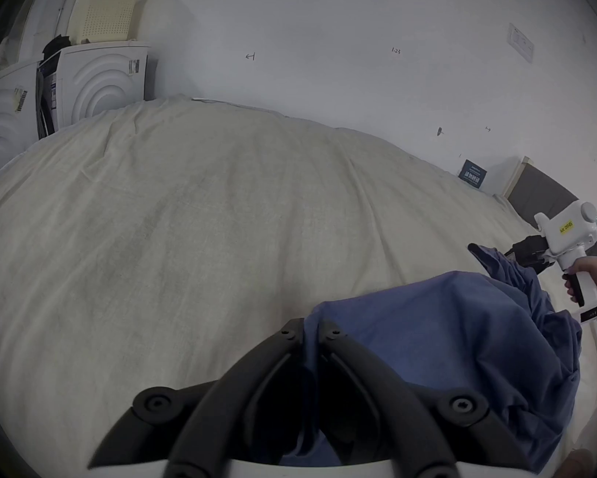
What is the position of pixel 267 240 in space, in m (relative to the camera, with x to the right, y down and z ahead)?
(-0.029, 0.001, 0.189)

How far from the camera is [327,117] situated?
0.86m

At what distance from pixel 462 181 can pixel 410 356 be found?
1.09m

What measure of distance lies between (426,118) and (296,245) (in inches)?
39.68

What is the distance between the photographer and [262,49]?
0.69m

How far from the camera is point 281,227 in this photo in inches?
8.06

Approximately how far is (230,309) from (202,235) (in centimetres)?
7.8

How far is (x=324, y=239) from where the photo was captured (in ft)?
0.68

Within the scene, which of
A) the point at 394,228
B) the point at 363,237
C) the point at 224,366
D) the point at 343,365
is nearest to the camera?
the point at 343,365

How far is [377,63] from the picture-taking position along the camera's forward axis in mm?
657

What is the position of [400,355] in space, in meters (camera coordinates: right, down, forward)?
(0.074, 0.087, 0.128)

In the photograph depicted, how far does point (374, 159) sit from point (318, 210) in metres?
0.38

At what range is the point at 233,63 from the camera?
2.462 feet

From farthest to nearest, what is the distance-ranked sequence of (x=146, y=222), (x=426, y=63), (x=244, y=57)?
(x=244, y=57) > (x=426, y=63) > (x=146, y=222)

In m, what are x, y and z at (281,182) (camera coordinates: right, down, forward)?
(-0.024, -0.075, 0.274)

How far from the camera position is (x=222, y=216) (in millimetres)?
199

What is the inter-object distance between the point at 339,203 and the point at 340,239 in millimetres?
73

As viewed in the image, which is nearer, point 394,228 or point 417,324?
point 417,324

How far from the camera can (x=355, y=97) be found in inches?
30.67

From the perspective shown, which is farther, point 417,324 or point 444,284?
point 444,284

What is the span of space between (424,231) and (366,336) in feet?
0.69

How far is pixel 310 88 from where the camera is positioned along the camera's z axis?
78.9cm

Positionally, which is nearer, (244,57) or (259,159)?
(259,159)
